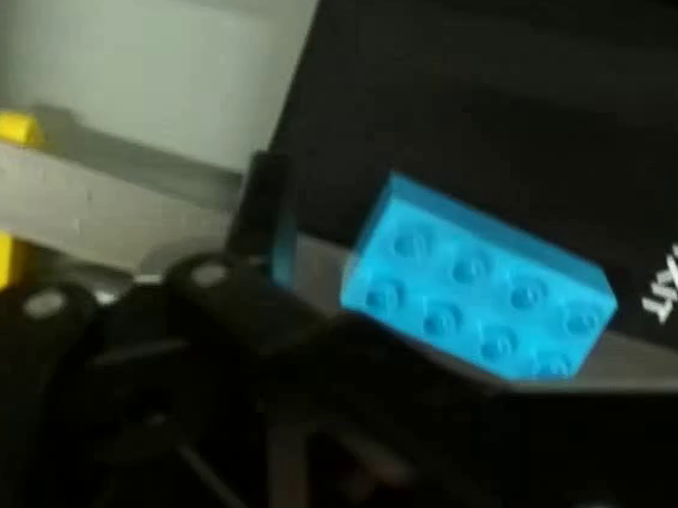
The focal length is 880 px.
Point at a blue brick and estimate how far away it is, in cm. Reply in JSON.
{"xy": [457, 278], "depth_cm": 23.1}
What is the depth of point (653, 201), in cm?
23.8
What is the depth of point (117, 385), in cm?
10.6
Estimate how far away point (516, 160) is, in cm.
23.6
